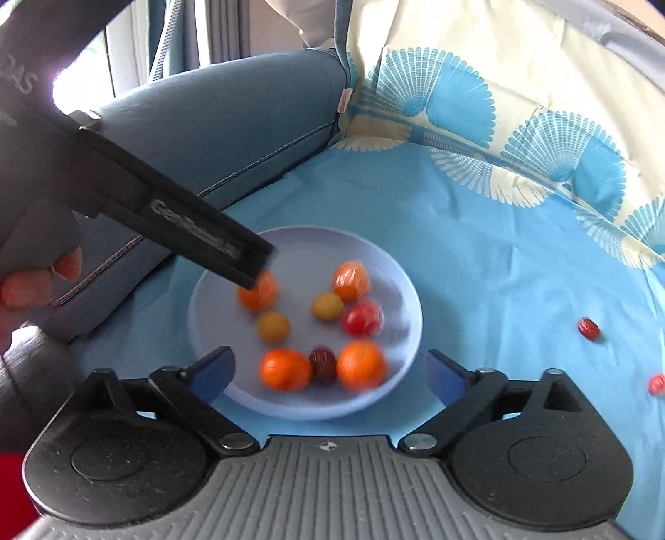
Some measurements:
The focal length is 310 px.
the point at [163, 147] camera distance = 0.272m
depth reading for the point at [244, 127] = 0.361m
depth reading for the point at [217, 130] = 0.328m
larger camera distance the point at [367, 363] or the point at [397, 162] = The point at [397, 162]
